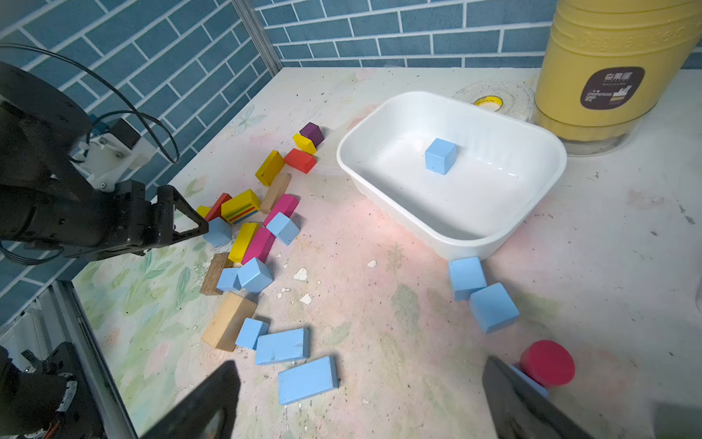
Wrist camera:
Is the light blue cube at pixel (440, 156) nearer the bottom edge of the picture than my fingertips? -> No
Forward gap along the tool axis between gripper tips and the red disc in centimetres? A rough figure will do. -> Approximately 7 centimeters
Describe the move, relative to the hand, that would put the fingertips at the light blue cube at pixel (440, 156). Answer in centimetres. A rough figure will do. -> 11 centimeters to the right, 2 centimeters up, 27 centimeters forward
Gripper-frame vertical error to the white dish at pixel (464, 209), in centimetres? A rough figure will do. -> 3 centimeters down
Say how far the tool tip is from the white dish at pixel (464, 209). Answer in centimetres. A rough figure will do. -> Approximately 27 centimeters
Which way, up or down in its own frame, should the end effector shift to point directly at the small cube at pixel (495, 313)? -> Down
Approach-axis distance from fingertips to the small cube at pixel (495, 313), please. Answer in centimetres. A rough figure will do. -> Approximately 10 centimeters
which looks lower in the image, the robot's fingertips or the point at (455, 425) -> The point at (455, 425)
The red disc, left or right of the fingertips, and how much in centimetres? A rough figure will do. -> 15 centimeters to the right
